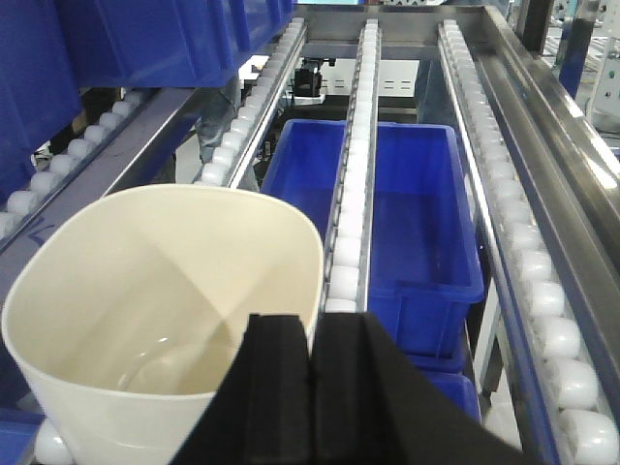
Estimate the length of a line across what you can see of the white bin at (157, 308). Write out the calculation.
Real size ≈ 13.8 cm
Endpoints: (40, 404), (287, 204)
Apparent size = √((287 − 40)² + (404 − 204)²) = 318 px
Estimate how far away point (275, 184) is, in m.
0.89
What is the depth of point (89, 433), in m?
0.18
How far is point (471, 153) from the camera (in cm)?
53.9
